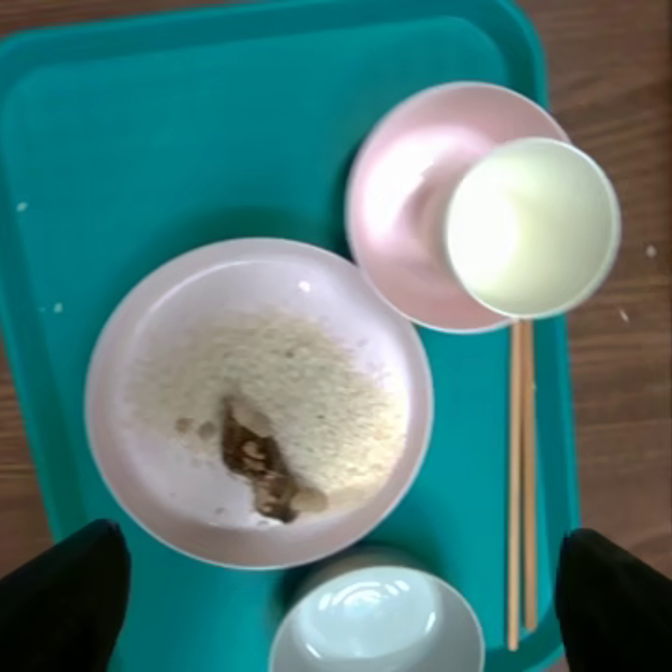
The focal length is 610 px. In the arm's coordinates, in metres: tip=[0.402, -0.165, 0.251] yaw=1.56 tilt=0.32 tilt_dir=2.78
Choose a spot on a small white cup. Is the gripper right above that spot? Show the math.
Small white cup: at (516, 269)
Where the gripper would land: (292, 331)
Gap right in the picture ≈ 0.101 m
Gap up in the picture ≈ 0.037 m
Picture right, in the arm's axes = (cos(yaw), sin(yaw)) = (cos(1.56), sin(1.56)) = (0.011, 1.000)
Picture up, in the arm's axes = (-sin(yaw), cos(yaw)) = (-1.000, 0.011)
Move = gap right × picture right + gap up × picture up = 0.101 × (0.011, 1.000) + 0.037 × (-1.000, 0.011) = (-0.036, 0.101) m
Target = tip + move = (0.402, -0.165) + (-0.036, 0.101) = (0.366, -0.064) m
Distance to move = √((-0.036)² + 0.101²) = 0.107 m
Lined up (within 0.02 m)? 0.107 ≥ 0.02, so no
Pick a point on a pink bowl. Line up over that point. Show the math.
Pink bowl: at (462, 118)
Where the gripper would land: (292, 331)
Gap right in the picture ≈ 0.084 m
Gap up in the picture ≈ 0.111 m
Picture right, in the arm's axes = (cos(yaw), sin(yaw)) = (cos(1.56), sin(1.56)) = (0.011, 1.000)
Picture up, in the arm's axes = (-sin(yaw), cos(yaw)) = (-1.000, 0.011)
Move = gap right × picture right + gap up × picture up = 0.084 × (0.011, 1.000) + 0.111 × (-1.000, 0.011) = (-0.110, 0.085) m
Target = tip + move = (0.402, -0.165) + (-0.110, 0.085) = (0.292, -0.080) m
Distance to move = √((-0.110)² + 0.085²) = 0.139 m
Lined up before moving (within 0.02 m)? 0.139 ≥ 0.02, so no
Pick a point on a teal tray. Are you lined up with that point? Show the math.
Teal tray: at (163, 129)
Where the gripper would land: (292, 331)
Gap right in the picture ≈ -0.068 m
Gap up in the picture ≈ 0.106 m
Picture right, in the arm's axes = (cos(yaw), sin(yaw)) = (cos(1.56), sin(1.56)) = (0.011, 1.000)
Picture up, in the arm's axes = (-sin(yaw), cos(yaw)) = (-1.000, 0.011)
Move = gap right × picture right + gap up × picture up = -0.068 × (0.011, 1.000) + 0.106 × (-1.000, 0.011) = (-0.107, -0.067) m
Target = tip + move = (0.402, -0.165) + (-0.107, -0.067) = (0.295, -0.232) m
Distance to move = √((-0.107)² + (-0.067)²) = 0.126 m
Lined up (within 0.02 m)? 0.126 ≥ 0.02, so no
